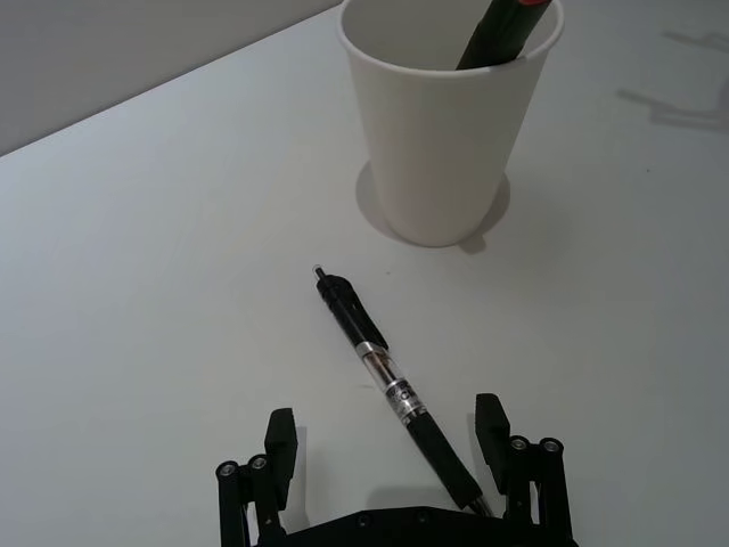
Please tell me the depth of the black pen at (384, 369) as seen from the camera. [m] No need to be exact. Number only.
0.21
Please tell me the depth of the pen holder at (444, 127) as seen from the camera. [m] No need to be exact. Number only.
0.17
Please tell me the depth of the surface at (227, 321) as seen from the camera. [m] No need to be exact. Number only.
0.23
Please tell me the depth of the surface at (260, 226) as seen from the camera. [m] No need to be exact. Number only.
0.27
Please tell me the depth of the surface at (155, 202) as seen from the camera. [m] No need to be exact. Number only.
0.28
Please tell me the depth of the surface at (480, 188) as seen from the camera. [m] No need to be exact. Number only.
0.21
